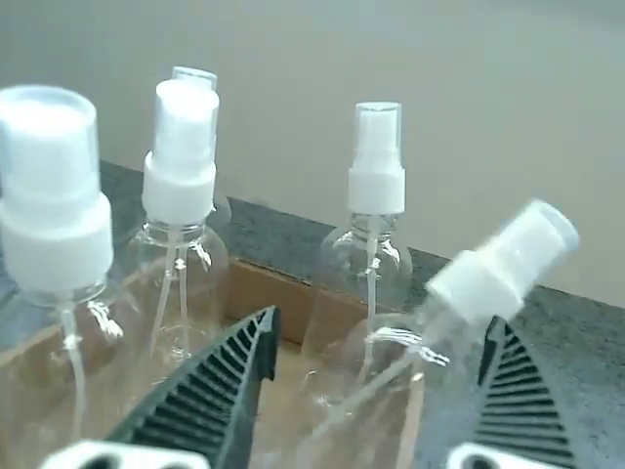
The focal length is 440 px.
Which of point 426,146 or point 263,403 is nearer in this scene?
point 263,403

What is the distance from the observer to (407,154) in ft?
1.20

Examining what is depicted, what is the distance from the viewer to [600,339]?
0.32 meters

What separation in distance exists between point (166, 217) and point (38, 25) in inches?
15.76

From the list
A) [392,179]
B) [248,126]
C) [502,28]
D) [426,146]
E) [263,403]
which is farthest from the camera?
[248,126]

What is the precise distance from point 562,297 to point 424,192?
0.14 metres

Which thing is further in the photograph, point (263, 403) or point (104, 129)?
point (104, 129)

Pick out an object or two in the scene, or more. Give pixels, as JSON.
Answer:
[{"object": "tilted bottle", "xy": [391, 363]}]

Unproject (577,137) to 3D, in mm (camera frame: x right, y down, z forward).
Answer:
(188, -73, 328)

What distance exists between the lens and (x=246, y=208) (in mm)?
408

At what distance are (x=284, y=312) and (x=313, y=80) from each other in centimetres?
20.7

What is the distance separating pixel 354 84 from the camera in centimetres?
35.7

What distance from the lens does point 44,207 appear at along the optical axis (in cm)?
8.8

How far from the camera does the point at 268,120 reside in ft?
1.27

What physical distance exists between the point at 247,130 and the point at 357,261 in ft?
0.83

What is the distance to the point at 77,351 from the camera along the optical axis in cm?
11.6

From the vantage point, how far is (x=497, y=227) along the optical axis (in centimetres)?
36.8

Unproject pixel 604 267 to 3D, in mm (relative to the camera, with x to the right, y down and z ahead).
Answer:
(226, 26, 356)
